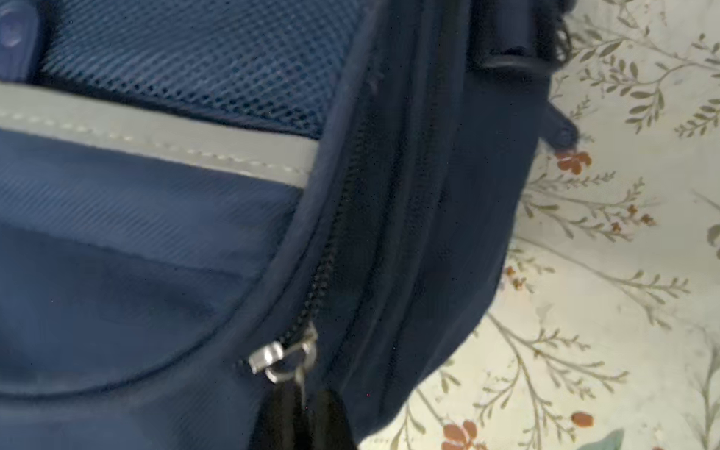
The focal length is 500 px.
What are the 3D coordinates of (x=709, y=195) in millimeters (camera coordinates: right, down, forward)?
(151, -15, 236)

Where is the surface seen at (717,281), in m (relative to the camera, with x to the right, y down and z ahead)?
(0.149, 0.019, 0.234)

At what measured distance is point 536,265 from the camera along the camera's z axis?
0.236 m

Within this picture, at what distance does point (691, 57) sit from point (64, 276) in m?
0.268

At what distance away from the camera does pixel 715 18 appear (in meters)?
0.239

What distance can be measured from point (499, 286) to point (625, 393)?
6.2 cm

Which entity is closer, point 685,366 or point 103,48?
point 103,48

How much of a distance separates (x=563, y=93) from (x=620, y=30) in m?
0.040

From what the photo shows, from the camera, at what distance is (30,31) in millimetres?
92

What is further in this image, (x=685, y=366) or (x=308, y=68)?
(x=685, y=366)

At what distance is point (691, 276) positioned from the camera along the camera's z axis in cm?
23.4

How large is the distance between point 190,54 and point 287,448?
0.067m

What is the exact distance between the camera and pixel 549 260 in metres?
0.236

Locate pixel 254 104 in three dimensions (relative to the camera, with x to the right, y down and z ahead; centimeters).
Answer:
(-2.1, -2.2, 9.2)

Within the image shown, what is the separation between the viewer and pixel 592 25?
24.0 cm

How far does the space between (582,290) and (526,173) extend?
0.061 m

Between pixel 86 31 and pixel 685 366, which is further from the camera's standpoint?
pixel 685 366

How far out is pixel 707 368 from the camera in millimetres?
233

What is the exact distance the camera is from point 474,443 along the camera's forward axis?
0.764 feet

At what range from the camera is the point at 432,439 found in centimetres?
23.3
